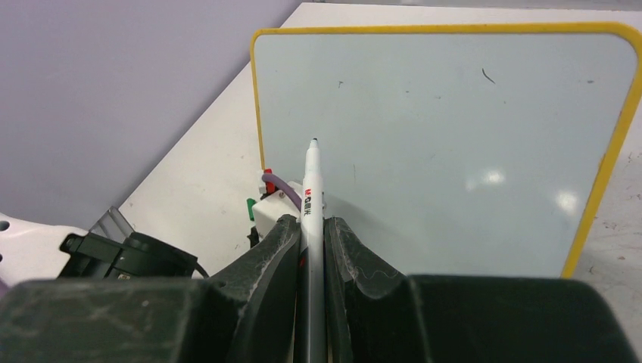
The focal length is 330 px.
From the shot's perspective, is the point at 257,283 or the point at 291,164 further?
the point at 291,164

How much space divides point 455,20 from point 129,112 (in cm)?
67.9

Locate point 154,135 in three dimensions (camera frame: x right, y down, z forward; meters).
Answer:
(-0.378, -0.104, 0.750)

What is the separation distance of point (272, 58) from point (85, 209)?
60.8 cm

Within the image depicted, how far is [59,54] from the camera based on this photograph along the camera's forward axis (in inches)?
22.86

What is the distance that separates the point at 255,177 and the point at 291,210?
12.82 inches

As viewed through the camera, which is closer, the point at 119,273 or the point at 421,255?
the point at 119,273

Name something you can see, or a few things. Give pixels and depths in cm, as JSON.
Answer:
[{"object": "white marker", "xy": [311, 188], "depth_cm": 15.0}]

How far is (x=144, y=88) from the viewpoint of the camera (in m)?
0.70

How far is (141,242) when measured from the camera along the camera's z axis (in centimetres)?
25.2

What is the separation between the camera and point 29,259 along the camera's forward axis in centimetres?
22.8

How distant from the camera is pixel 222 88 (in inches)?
32.62

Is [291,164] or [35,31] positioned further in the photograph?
[35,31]

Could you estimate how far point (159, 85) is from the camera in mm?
719

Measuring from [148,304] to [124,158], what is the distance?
808 mm

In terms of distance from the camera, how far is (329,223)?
126mm

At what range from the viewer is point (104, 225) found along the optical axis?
2.351ft

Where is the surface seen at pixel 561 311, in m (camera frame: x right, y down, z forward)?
(0.023, 0.012, 0.031)
